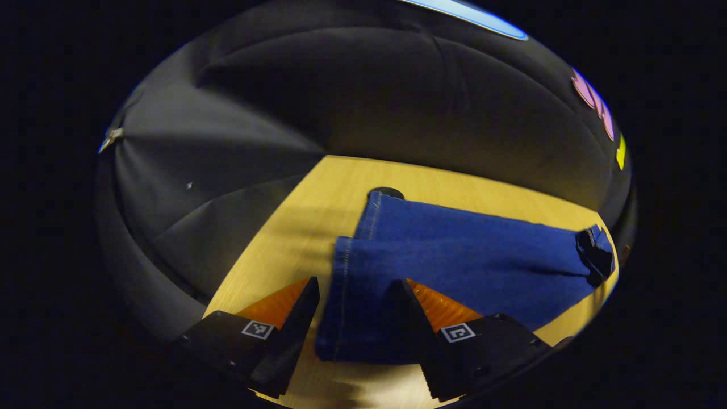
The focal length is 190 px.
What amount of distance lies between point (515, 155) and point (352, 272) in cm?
37.6

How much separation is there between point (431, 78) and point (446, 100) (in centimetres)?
4.6

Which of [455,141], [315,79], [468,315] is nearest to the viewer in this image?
[468,315]

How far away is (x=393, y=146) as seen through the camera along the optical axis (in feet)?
1.048

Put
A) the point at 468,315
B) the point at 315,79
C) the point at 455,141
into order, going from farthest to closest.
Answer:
the point at 455,141, the point at 315,79, the point at 468,315

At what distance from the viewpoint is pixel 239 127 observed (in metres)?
0.250

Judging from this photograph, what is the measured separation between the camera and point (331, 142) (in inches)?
12.93

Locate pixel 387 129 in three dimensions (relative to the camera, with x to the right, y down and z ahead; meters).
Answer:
(0.033, -0.151, 0.286)

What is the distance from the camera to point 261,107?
0.237 metres

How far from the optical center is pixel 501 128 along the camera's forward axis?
22.1 centimetres

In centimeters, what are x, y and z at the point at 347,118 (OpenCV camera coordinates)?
(-3.3, -17.0, 27.2)

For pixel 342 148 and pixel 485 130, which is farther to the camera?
pixel 342 148

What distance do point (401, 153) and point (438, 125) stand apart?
0.097m

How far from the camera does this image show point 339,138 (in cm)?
31.8

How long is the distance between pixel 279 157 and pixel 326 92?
18.0cm

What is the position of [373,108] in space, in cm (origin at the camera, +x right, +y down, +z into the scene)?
(0.9, -17.7, 25.0)

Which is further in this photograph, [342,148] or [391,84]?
[342,148]

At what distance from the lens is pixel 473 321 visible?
0.210 feet

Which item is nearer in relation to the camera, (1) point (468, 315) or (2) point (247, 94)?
(1) point (468, 315)

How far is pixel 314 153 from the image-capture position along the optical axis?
0.355 meters

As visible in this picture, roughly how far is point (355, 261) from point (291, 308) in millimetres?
107

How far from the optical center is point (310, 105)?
0.816 feet

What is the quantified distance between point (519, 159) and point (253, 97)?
0.525 metres
